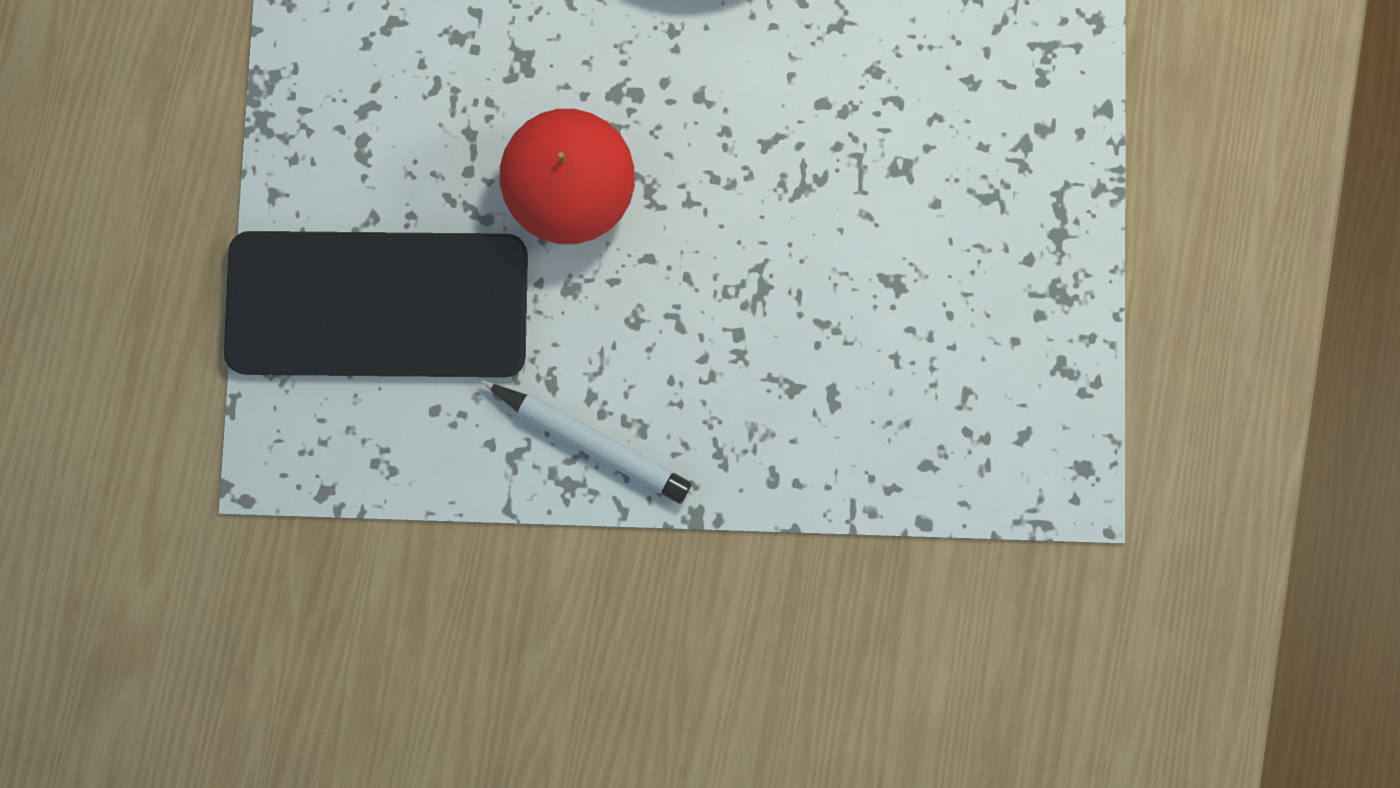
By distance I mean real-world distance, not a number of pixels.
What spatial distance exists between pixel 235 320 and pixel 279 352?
0.089ft

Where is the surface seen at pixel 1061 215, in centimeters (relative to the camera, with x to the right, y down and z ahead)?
(18.0, -8.9, 84.8)

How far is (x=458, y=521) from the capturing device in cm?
82.9

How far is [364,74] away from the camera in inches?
33.67

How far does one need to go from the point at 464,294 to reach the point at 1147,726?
392mm

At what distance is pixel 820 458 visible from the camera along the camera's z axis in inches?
32.78

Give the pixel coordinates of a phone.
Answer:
(376, 304)

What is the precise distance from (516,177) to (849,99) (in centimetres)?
17.8

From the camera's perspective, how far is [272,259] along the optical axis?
83.5 cm

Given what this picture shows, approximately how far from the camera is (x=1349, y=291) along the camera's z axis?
1.702 m

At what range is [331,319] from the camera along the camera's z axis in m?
0.831

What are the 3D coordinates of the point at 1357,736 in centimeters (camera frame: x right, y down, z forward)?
(63.7, 33.2, 164.7)

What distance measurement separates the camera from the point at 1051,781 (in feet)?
2.678

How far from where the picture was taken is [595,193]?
0.793 m

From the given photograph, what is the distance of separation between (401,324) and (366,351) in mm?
21
